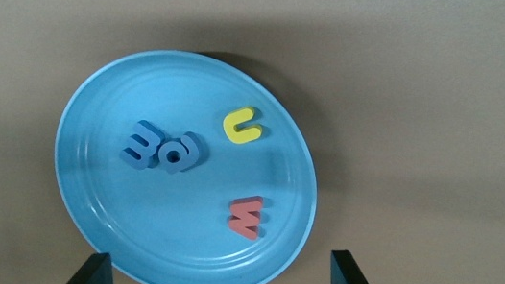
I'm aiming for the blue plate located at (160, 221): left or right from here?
left
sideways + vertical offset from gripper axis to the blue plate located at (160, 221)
left by 5.9 centimeters, down by 3.9 centimeters
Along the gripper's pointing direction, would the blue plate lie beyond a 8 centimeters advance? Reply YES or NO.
YES
